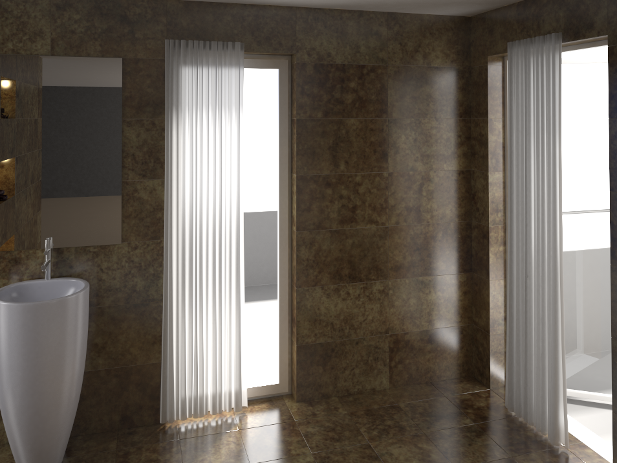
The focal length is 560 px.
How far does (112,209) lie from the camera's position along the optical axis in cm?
327

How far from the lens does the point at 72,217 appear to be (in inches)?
127

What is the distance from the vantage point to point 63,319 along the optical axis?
2.93m

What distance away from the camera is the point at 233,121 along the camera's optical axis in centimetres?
337

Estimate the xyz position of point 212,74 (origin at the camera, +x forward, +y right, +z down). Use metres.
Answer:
(3.25, -0.58, -0.93)

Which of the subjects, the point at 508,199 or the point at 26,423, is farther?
the point at 508,199

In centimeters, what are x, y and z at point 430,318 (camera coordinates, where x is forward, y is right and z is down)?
(402, 83, 57)

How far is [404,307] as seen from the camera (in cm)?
395

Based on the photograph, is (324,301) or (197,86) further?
(324,301)

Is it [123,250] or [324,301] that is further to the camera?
[324,301]

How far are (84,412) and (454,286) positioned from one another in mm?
2426

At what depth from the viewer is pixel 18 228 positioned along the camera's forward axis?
3.15m

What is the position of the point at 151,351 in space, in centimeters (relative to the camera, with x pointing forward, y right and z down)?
(351, -92, 68)

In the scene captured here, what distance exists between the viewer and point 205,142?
10.9 feet

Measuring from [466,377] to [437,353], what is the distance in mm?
287

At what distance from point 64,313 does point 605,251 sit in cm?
321

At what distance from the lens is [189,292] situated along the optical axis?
345 cm

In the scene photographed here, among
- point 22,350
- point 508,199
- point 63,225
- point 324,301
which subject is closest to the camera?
point 22,350

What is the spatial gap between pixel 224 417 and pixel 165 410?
0.36 meters

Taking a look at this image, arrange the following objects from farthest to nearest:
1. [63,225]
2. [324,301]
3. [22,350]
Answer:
[324,301], [63,225], [22,350]

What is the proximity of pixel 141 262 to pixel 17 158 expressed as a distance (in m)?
0.91

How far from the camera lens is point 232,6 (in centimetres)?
323

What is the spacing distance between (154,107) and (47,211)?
82 cm
